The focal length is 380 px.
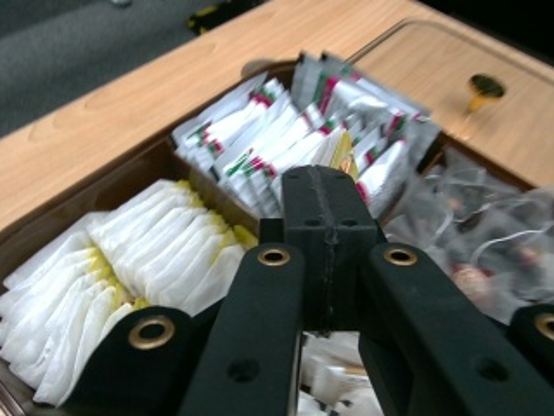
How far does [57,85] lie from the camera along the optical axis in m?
1.34

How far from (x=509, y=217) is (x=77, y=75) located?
1.54 meters

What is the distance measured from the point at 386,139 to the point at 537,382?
20.3 cm

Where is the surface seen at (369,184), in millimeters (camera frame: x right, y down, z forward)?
(50, -13, 201)

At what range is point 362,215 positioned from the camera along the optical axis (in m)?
0.10

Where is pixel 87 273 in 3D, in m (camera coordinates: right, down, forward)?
(-0.096, 0.033, 0.192)

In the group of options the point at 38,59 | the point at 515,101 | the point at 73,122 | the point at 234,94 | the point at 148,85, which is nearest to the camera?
the point at 234,94

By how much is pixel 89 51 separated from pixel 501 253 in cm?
164.9

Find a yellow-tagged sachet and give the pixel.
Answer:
(341, 149)

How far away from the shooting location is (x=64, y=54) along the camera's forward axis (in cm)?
143.7

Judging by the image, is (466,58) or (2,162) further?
(466,58)

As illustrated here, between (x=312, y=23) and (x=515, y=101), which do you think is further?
(x=312, y=23)

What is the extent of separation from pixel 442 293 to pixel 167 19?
1.83 meters

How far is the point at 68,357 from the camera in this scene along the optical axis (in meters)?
0.16

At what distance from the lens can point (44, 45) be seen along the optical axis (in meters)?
1.46

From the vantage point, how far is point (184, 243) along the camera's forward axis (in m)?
0.20

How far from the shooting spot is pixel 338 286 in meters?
0.09

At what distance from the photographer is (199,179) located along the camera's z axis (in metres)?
0.22
